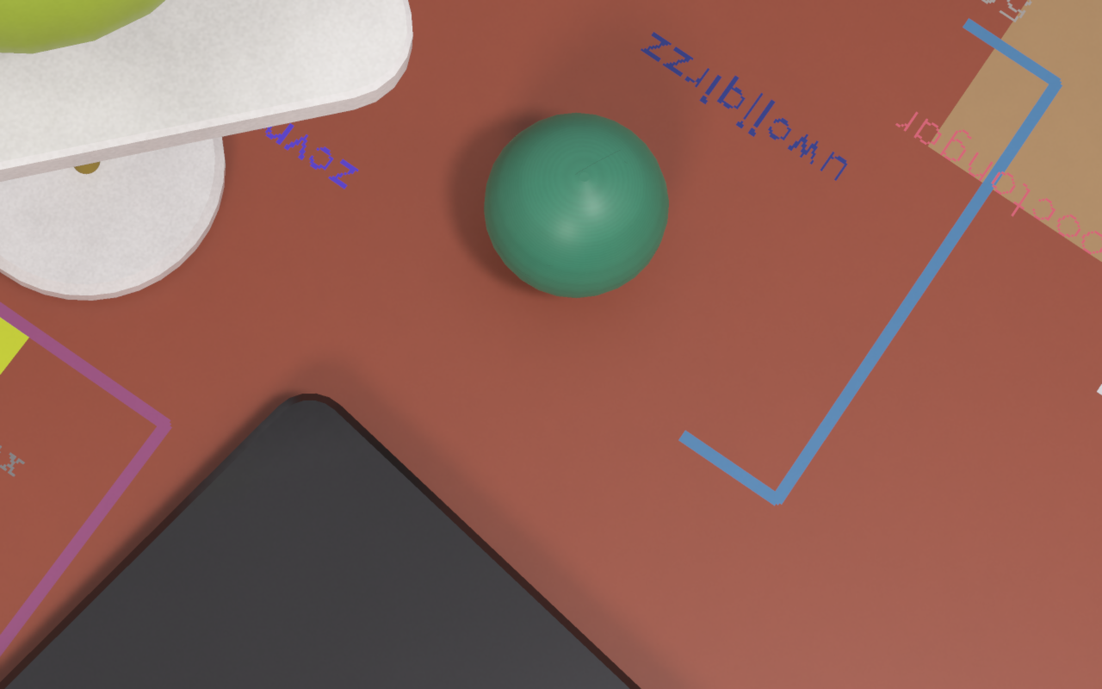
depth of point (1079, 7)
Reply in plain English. Depth: 0.601 meters.
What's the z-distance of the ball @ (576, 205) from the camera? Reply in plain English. 0.539 meters, roughly.
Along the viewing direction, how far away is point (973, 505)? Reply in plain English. Looks like 0.569 meters.
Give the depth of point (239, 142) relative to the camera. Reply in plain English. It's roughly 0.577 meters from the lens.
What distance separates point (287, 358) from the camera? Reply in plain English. 0.566 meters from the camera.
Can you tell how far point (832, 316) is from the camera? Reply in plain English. Somewhere near 0.578 meters.
